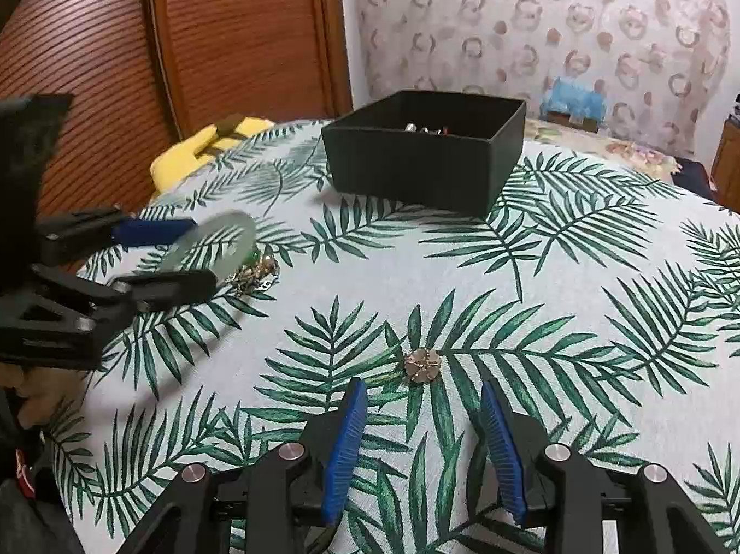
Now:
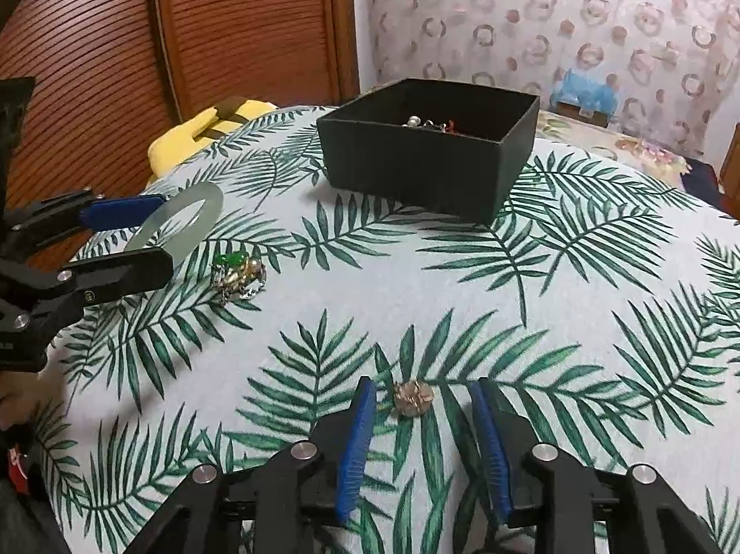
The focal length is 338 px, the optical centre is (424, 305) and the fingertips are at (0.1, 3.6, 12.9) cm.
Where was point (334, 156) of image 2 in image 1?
[337, 163]
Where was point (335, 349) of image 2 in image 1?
[348, 329]
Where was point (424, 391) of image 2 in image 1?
[432, 358]
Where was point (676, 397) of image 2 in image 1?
[669, 360]
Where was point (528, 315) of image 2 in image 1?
[523, 292]
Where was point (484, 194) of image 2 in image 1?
[478, 189]
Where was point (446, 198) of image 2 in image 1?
[444, 196]
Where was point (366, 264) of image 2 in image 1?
[373, 256]
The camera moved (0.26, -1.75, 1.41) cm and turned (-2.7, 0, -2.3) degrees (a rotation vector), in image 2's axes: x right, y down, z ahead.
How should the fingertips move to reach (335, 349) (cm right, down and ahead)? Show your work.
In image 1: (348, 329)
Lens distortion: small
With the camera's turn undone = (348, 329) rotated by (2.7, 0, 2.3) degrees = (348, 310)
Disparity in y = 310 − 349 = -39 px
Pixels from centre = 310 − 305 = 5 px
Depth = (focal length × move down − pixels from centre × move ahead) / disparity = (338 × (-1.75) − 5 × 1.41) / (-39) = (-591.5 − 7.05) / (-39) = -598.55 / (-39) = 15.3 cm
Right of the camera ≈ -4.2 cm
Down from the camera ≈ 2.1 cm
From the fingertips = (right, down, depth) − fingertips = (-4.2, 2.1, 15.3) − (0.1, 3.6, 12.9) = (-4.3, -1.5, 2.4) cm
Between the fingers? no
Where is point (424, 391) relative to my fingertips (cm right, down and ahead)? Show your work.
In image 1: (432, 358)
Lens distortion: small
With the camera's turn undone = (432, 358) rotated by (2.7, 0, 2.3) degrees = (430, 342)
Disparity in y = 342 − 391 = -49 px
Pixels from centre = 342 − 305 = 37 px
Depth = (focal length × move down − pixels from centre × move ahead) / disparity = (338 × (-1.75) − 37 × 1.41) / (-49) = (-591.5 − 52.17) / (-49) = -643.67 / (-49) = 13.1 cm
Right of the camera ≈ 0.0 cm
Down from the camera ≈ 3.5 cm
From the fingertips = (right, down, depth) − fingertips = (0.0, 3.5, 13.1) − (0.1, 3.6, 12.9) = (-0.1, -0.1, 0.2) cm
Between the fingers? yes
